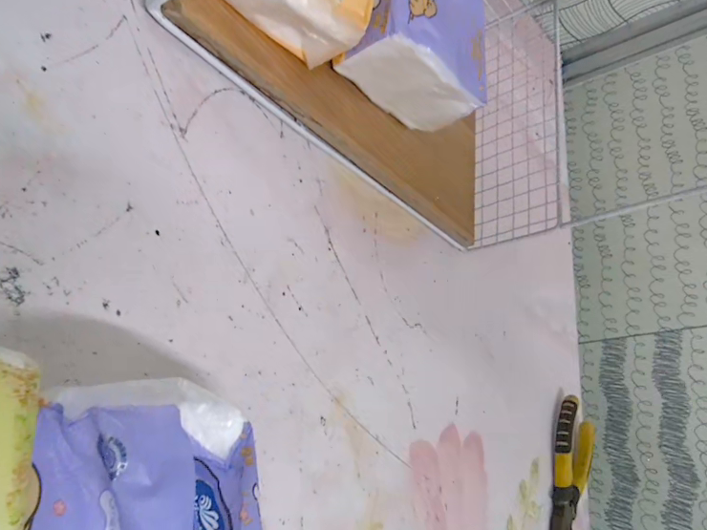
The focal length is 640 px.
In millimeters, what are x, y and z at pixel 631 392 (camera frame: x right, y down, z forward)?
(298, 130, 714)

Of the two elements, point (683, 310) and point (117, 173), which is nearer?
point (117, 173)

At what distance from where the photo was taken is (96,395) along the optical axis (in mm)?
211

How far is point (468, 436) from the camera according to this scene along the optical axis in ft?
1.557

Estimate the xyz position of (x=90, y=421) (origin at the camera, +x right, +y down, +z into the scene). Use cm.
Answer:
(-8.6, 4.8, 20.3)

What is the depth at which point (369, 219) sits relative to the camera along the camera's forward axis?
0.425 meters

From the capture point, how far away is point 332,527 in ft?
1.132

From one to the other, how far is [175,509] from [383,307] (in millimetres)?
224

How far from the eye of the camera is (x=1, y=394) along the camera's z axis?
0.177 meters

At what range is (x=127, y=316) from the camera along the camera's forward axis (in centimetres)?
27.0

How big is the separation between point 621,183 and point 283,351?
1.932 ft

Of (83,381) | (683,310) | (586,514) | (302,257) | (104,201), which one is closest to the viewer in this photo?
(83,381)

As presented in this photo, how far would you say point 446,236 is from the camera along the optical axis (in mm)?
493

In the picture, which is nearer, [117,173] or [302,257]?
[117,173]

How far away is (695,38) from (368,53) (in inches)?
22.82

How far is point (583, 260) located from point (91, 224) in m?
0.654

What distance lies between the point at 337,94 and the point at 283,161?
2.40 inches

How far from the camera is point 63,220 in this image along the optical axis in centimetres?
25.5

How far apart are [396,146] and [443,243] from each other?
0.092 m

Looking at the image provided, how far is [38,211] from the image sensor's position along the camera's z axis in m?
0.248

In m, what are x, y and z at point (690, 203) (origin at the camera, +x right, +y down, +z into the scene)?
(0.366, -0.062, 0.734)

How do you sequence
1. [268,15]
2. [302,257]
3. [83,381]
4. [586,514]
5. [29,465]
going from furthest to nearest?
[586,514] > [302,257] > [268,15] > [83,381] > [29,465]

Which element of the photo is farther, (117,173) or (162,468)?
(117,173)
